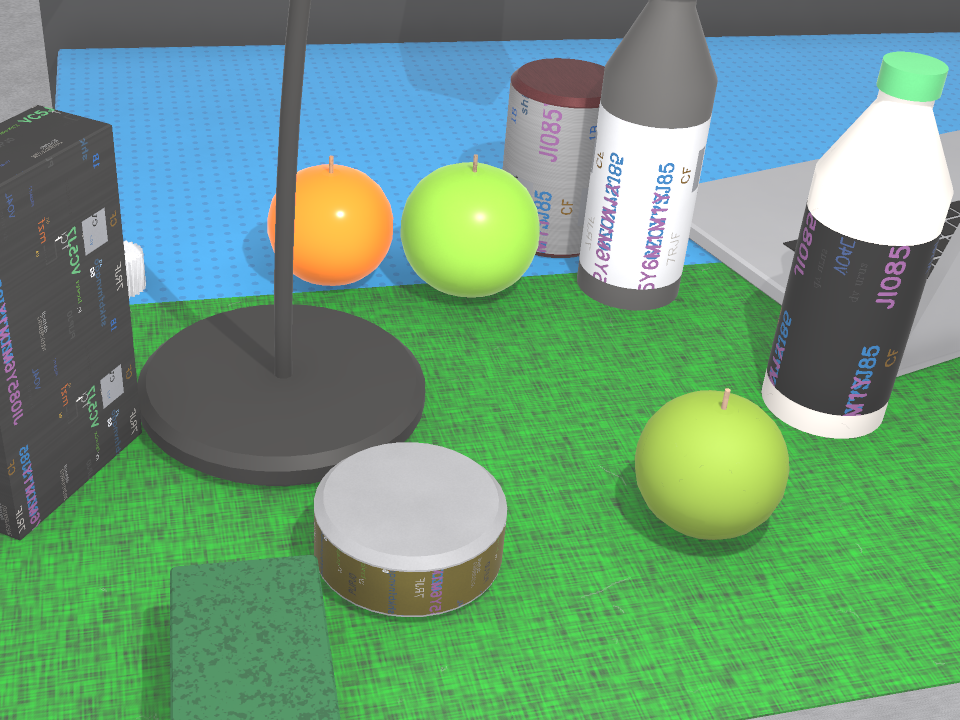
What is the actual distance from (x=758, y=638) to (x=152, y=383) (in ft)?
1.048

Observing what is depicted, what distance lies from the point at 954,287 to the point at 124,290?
1.412 feet

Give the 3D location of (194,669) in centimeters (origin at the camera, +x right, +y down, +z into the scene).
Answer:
(-10.6, 11.5, 46.5)

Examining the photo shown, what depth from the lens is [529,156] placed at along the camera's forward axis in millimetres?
776

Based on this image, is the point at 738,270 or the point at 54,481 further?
the point at 738,270

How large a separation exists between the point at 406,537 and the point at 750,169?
1.743ft

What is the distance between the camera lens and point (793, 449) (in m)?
0.657

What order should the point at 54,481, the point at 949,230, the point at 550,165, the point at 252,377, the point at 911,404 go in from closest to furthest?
the point at 54,481, the point at 252,377, the point at 911,404, the point at 550,165, the point at 949,230

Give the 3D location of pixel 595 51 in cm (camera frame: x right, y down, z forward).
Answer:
(10.5, -28.0, 113.9)

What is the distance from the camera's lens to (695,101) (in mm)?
692

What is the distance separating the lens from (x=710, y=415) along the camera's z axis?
56.5cm

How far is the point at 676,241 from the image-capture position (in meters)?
0.744

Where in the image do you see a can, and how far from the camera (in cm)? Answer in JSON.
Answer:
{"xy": [554, 145], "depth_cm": 76.5}

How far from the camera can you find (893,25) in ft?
4.065

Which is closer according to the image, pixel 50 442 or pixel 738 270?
pixel 50 442

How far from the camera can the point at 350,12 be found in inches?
43.10

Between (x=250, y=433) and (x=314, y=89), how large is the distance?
0.485m

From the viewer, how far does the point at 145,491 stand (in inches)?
23.31
